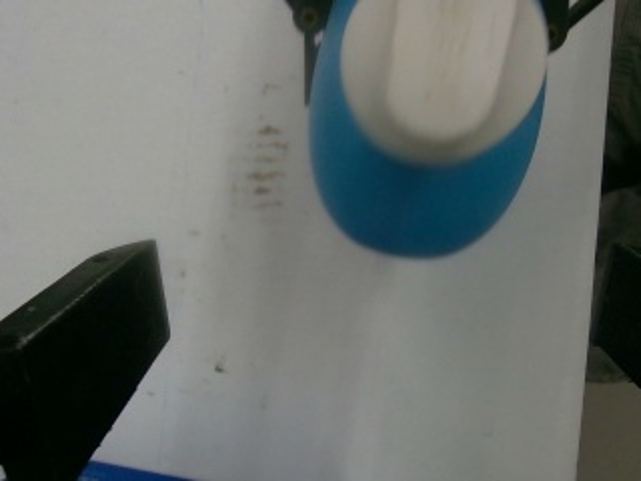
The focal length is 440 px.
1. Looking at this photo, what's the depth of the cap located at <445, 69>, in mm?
66 mm
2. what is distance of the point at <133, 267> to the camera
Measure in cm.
8.3 cm
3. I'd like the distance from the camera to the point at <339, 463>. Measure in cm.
30.6 cm
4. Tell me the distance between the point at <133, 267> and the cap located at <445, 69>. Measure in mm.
65 mm
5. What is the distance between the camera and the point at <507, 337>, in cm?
29.5 cm
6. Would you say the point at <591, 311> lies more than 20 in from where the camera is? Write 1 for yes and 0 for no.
0
